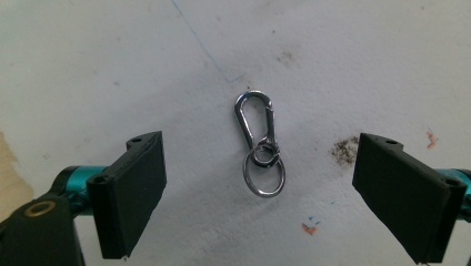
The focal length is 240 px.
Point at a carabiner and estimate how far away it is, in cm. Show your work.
Pixel: (269, 144)
Edges: (247, 91), (272, 166)
Apparent size = √((272 - 247)² + (166 - 91)²) = 79 px
Real size ≈ 4.9 cm
Distance = focal length × real size / apparent size = 240 × 4.9 / 79 = 14.9 cm
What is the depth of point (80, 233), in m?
0.139
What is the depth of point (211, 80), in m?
0.155
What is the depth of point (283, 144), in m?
0.151
